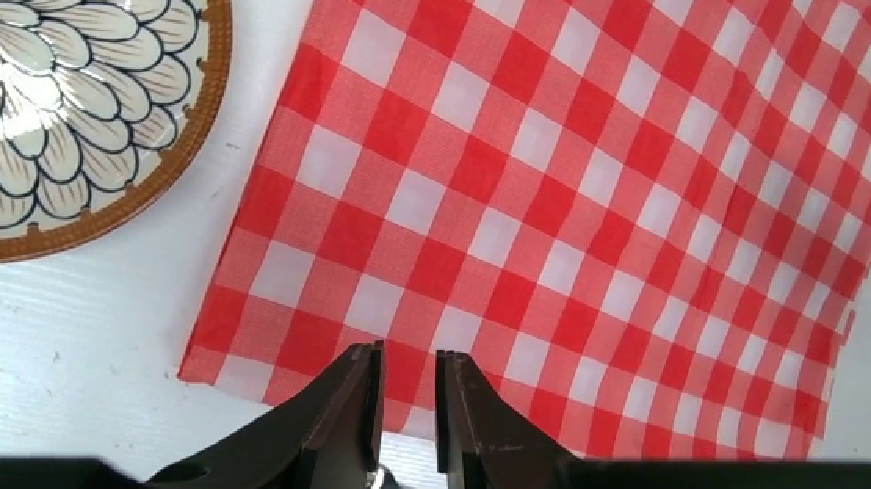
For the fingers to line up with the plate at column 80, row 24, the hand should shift 15.2 cm left.
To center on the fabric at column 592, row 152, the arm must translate right.
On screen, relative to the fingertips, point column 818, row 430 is lower.
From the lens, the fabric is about 39.6 cm away.
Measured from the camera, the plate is 27.3 cm away.
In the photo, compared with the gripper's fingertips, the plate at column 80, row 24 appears higher.
